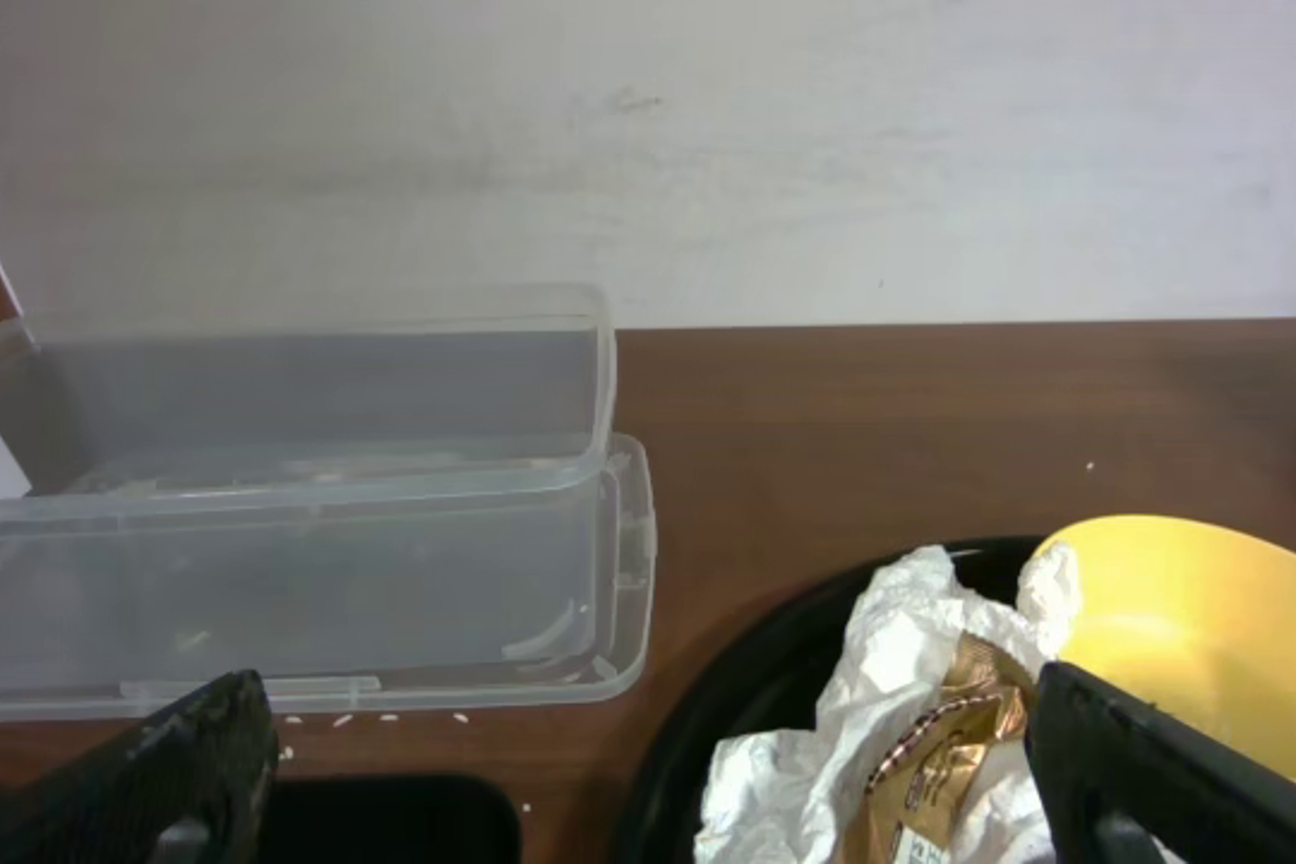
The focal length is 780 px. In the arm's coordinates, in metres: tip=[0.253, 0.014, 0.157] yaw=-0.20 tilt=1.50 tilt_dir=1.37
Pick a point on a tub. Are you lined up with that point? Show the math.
Tub: pixel (320, 519)
Going straight down, the gripper lands: below the picture
Gap right in the picture ≈ -0.114 m
Gap up in the picture ≈ 0.145 m
Picture right, in the arm's axes = (cos(yaw), sin(yaw)) = (cos(-0.20), sin(-0.20)) = (0.980, -0.199)
Picture up, in the arm's axes = (-sin(yaw), cos(yaw)) = (0.199, 0.980)
Move = gap right * picture right + gap up * picture up = -0.114 * (0.980, -0.199) + 0.145 * (0.199, 0.980) = (-0.083, 0.165) m
New position = tip + move = (0.253, 0.014) + (-0.083, 0.165) = (0.170, 0.179) m
Length of the move = sqrt((-0.083)^2 + 0.165^2) = 0.185 m
Lined up (within 0.02 m)? 0.185 >= 0.02, so no
